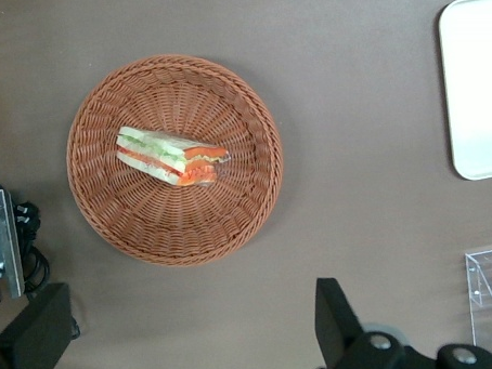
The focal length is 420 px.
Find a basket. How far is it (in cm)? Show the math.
Pixel: (114, 205)
Opposite edges: (66, 160), (282, 160)
Size in the image = 282 - 66 = 216 px
Physical size ~ 29.6 cm
Distance from the camera = focal length * physical size / size in the image = 420 * 29.6 / 216 = 57.6 cm
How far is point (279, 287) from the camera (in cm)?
65.9
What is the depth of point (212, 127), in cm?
60.6
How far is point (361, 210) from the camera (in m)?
0.642
